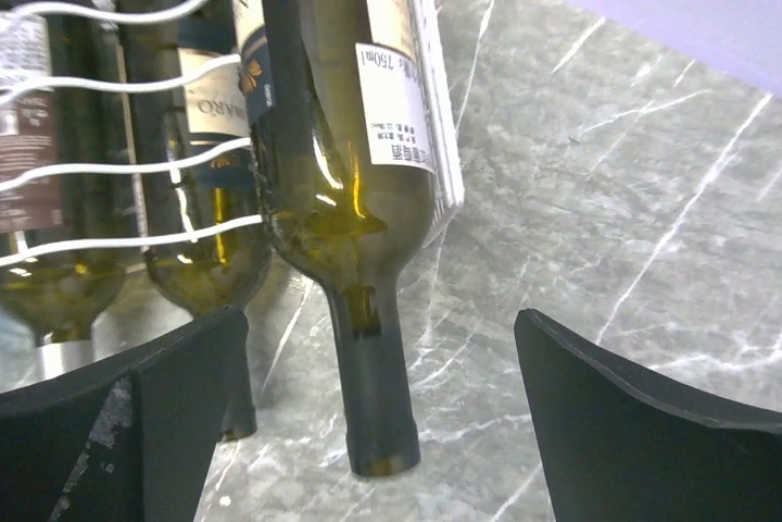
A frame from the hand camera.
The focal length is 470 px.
Please say if the wine bottle at pixel (55,288) is on the left or right of the tool.
Left.
From the tips of the fingers, how far forward along the approach axis is the wine bottle at pixel (55,288)?
0.076 metres.
